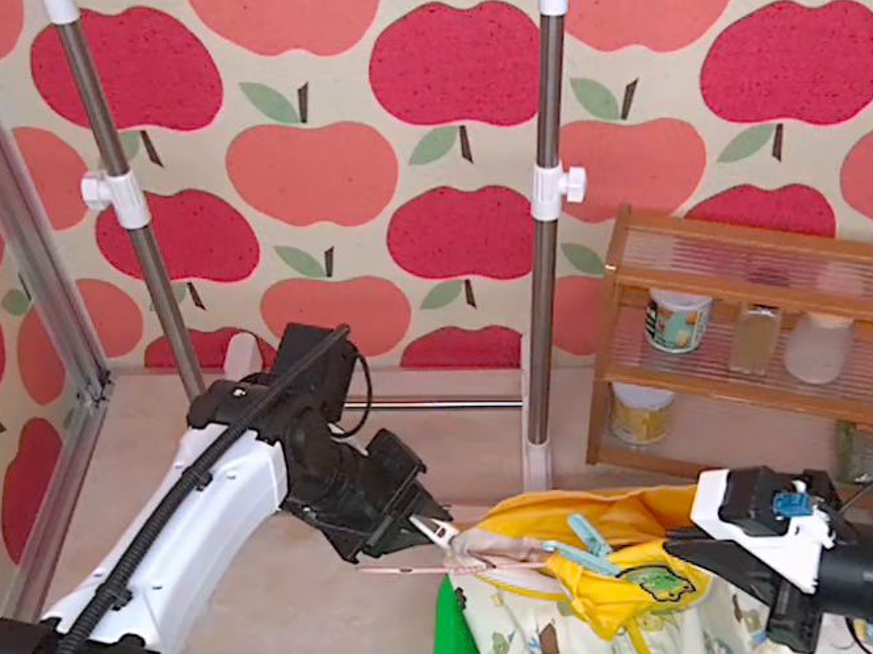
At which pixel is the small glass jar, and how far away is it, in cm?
(756, 322), 97.0 cm
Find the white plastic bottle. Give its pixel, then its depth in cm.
(815, 343), 100.4 cm
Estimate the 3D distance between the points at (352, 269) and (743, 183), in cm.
46.5
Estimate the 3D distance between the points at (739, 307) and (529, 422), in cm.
25.5
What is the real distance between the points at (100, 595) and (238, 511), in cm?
10.2
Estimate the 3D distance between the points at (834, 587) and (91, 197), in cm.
67.5
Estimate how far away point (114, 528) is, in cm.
108.6
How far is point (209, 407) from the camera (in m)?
0.634
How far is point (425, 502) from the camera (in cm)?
78.8
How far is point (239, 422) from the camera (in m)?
0.623
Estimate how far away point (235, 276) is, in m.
1.157
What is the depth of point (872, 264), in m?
0.948
